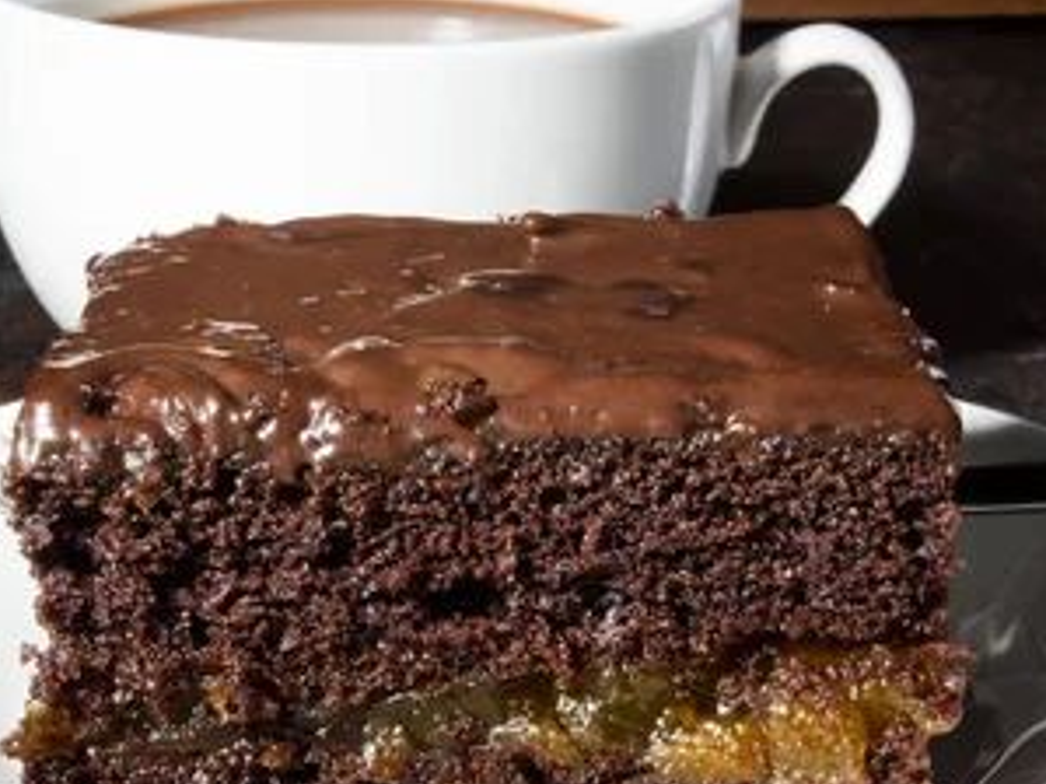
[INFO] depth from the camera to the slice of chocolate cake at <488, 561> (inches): 15.6
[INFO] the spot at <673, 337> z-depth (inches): 15.8
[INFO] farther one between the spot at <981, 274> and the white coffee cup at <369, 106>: spot at <981, 274>
